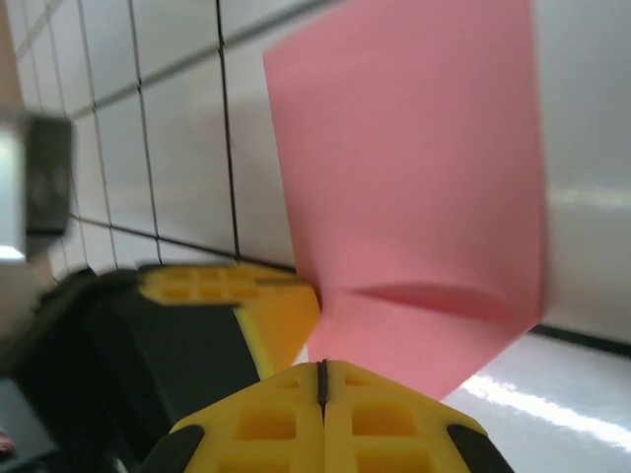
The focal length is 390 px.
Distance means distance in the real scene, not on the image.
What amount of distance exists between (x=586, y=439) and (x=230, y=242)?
0.16m

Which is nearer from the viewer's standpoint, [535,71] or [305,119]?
[535,71]

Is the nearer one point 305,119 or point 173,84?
point 305,119

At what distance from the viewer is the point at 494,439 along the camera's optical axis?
4.48 inches

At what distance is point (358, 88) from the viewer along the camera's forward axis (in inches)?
5.06

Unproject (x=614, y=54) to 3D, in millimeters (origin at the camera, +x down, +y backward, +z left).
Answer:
(-39, -81, -63)

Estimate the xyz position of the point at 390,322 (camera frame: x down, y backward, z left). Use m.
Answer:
(0.028, -0.135, -0.026)

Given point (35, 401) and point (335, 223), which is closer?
point (35, 401)

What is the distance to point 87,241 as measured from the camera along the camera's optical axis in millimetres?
404

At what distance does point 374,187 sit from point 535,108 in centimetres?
5.2

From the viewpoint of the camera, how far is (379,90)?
0.404 feet

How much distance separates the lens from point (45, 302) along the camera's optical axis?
14.1cm

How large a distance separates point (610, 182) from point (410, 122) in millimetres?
54

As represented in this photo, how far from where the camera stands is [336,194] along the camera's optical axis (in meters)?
0.14

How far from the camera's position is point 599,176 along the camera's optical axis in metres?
0.09

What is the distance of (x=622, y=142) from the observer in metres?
0.08

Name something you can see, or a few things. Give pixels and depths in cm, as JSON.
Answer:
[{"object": "sheet", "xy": [414, 177], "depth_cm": 11.9}]

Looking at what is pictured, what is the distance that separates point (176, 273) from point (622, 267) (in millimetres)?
142
